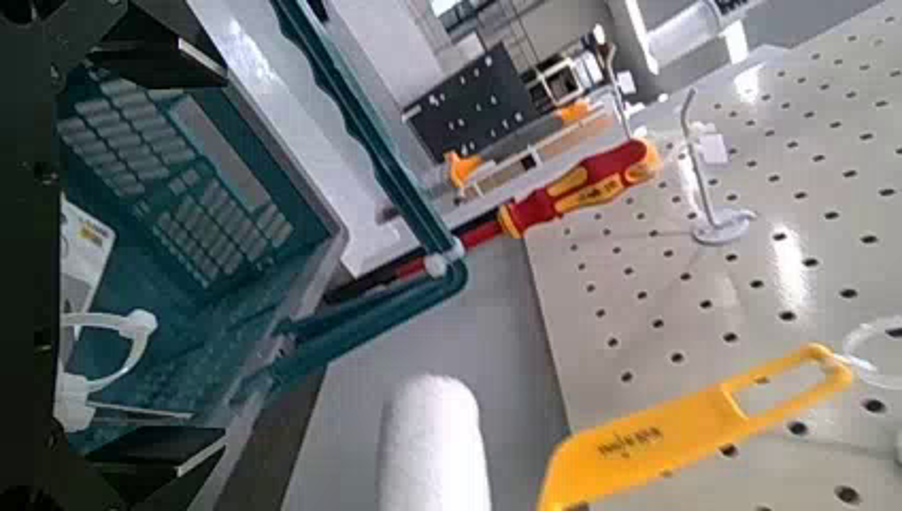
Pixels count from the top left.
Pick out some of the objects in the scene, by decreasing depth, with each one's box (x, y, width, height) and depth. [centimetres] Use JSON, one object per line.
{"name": "black perforated panel", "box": [406, 45, 132, 117], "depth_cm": 410.0}
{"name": "teal plastic basket", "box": [57, 0, 409, 426], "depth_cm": 36.2}
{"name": "metal pegboard hook", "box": [681, 87, 74, 158], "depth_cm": 30.5}
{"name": "white pegboard", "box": [525, 0, 377, 511], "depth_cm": 29.1}
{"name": "red yellow screwdriver", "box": [394, 138, 268, 141], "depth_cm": 27.3}
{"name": "white cylinder", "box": [379, 375, 112, 136], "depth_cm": 16.2}
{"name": "yellow plastic handle tool", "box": [538, 345, 315, 166], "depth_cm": 15.0}

